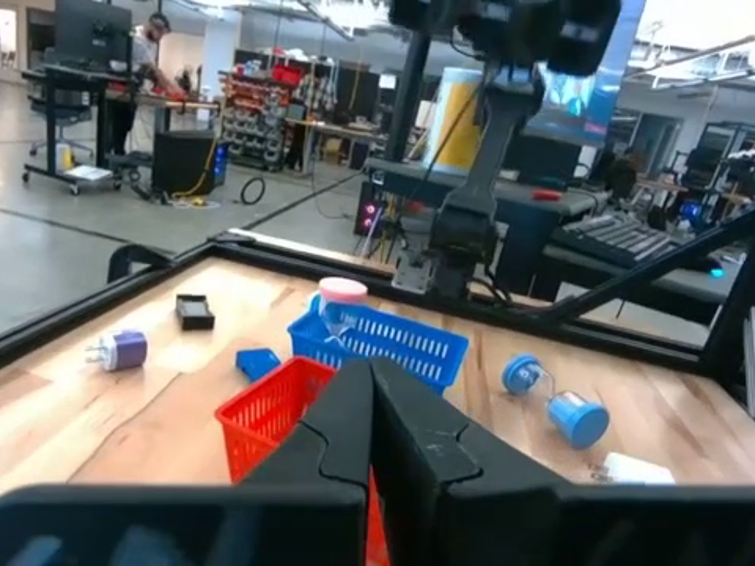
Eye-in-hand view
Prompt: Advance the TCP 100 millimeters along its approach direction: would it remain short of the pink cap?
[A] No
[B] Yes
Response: [B]

